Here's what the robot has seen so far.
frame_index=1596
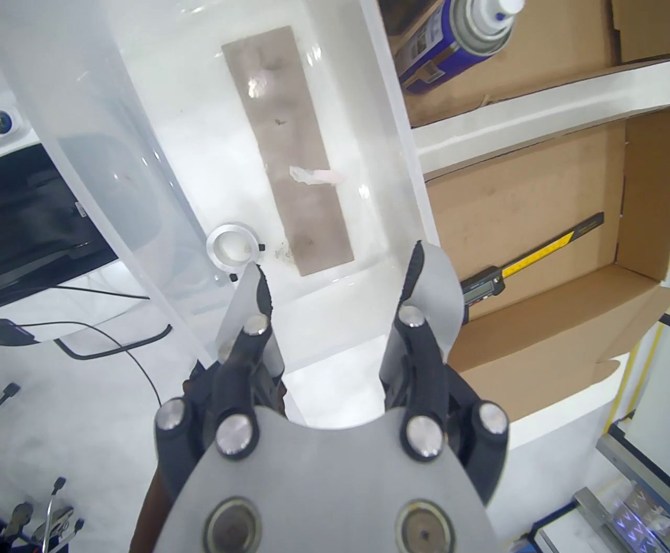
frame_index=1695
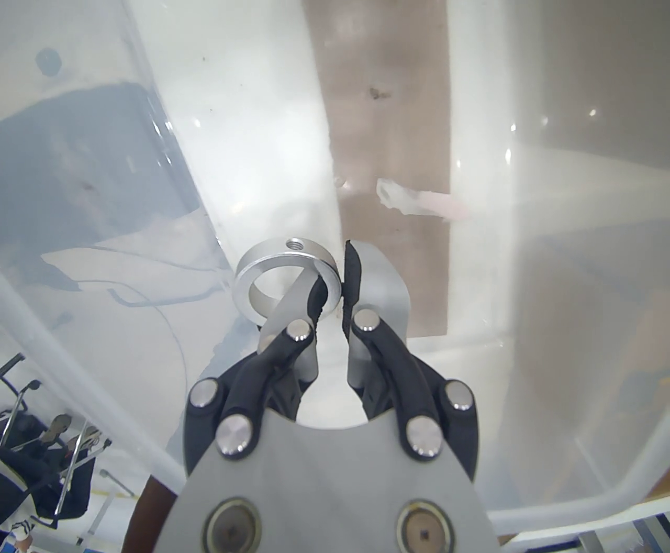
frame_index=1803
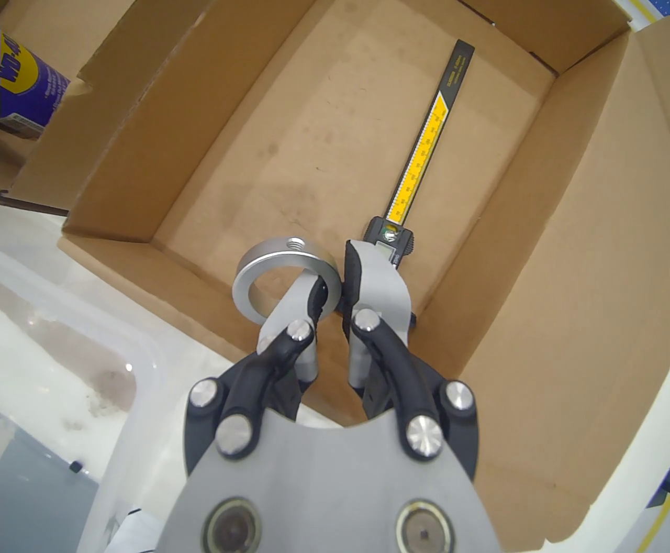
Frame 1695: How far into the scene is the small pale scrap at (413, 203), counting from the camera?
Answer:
The depth of the small pale scrap at (413, 203) is 13 centimeters.
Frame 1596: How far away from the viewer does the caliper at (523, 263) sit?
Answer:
The camera sees the caliper at (523, 263) at a depth of 30 centimeters.
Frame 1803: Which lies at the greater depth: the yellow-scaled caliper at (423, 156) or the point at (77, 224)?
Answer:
Of the pair the yellow-scaled caliper at (423, 156) and the point at (77, 224), the one farther out is the yellow-scaled caliper at (423, 156).
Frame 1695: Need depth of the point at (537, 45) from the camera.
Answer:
The point at (537, 45) is at a depth of 10 centimeters.
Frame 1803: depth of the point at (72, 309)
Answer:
The depth of the point at (72, 309) is 9 centimeters.
